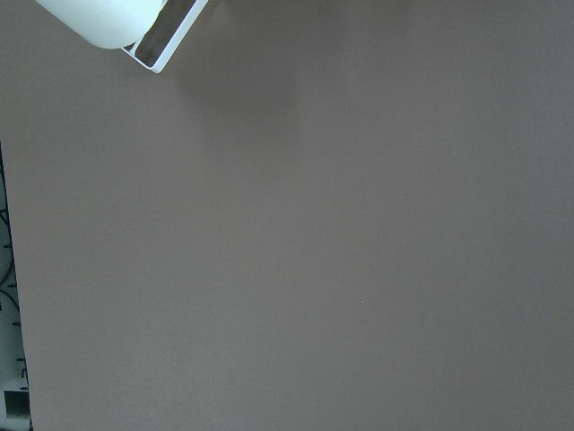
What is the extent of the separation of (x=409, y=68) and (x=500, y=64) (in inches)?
2.80

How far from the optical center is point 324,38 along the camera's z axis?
356 mm

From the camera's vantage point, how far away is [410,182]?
0.355m

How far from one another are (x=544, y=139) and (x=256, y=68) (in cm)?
24.6

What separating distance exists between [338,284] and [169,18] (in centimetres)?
28.0

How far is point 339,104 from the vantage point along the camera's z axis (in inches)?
14.11

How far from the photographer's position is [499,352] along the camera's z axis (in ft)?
1.166

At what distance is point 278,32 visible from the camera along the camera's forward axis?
361 millimetres

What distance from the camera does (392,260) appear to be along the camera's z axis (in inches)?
14.28

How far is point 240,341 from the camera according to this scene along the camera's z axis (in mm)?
390

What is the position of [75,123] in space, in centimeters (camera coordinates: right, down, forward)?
(-20.2, -9.0, 39.7)

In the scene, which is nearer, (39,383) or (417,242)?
(417,242)

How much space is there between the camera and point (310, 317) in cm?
37.8

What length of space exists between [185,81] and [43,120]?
0.487 feet

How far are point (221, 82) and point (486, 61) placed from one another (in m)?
0.223

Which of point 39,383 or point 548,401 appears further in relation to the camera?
point 39,383

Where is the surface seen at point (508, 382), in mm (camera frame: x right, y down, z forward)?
(189, 141, 356)

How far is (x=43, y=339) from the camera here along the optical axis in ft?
1.386

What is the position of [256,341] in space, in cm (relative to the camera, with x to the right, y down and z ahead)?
(-2.8, 11.5, 38.8)

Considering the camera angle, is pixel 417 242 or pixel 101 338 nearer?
pixel 417 242

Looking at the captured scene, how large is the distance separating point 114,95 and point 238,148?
0.129 m
